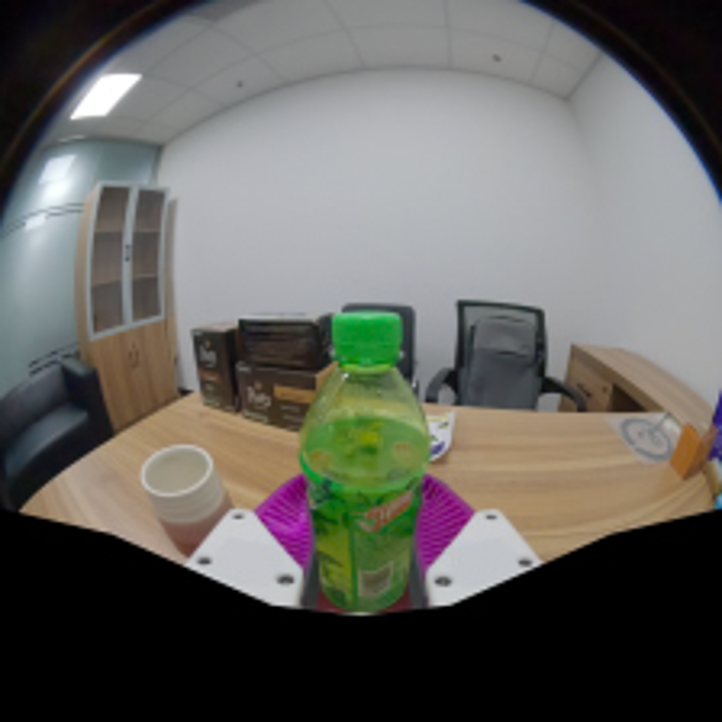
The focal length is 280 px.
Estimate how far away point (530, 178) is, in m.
1.236
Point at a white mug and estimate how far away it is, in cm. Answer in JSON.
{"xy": [198, 504], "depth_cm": 17.7}
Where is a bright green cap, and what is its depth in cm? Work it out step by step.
Position in the image: (365, 340)
Opposite edges: (333, 340), (398, 340)
Apparent span = 398 - 333 = 65 px
Real span ~ 2.3 cm
Depth = focal length * real span / apparent span = 280 * 2.3 / 65 = 9.9 cm
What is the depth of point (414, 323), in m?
1.430
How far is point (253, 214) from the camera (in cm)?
172.2
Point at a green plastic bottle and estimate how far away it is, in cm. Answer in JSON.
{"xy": [365, 436], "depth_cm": 9.1}
